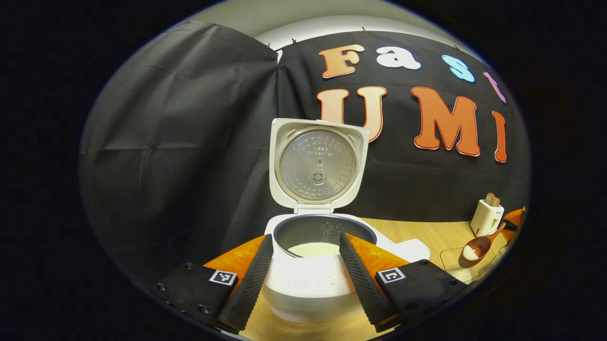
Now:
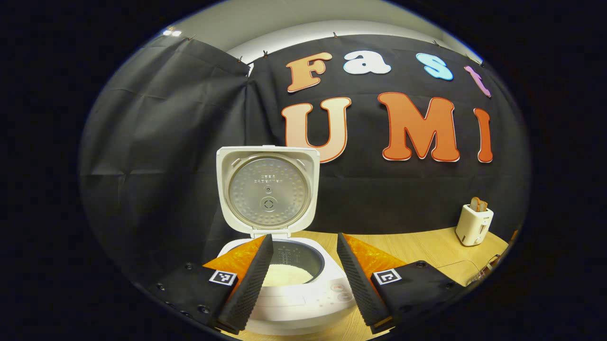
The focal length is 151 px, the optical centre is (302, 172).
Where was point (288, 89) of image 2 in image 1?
[323, 75]
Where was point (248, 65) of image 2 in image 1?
[277, 52]
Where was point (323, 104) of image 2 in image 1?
[359, 91]
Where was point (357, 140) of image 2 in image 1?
[391, 127]
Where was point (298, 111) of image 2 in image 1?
[334, 95]
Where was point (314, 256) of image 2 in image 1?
[360, 231]
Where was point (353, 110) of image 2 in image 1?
[387, 99]
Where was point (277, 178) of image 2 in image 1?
[329, 151]
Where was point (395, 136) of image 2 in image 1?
[426, 127]
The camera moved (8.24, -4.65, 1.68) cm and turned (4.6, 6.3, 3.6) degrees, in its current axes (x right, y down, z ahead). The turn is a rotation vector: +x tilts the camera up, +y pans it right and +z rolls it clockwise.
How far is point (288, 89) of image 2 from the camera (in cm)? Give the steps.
In image 1: (323, 75)
Lens distortion: too large to triangulate
Depth by eye ≈ 76.5 cm
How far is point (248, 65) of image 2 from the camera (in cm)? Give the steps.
In image 1: (277, 52)
Lens distortion: too large to triangulate
Depth by eye ≈ 103.7 cm
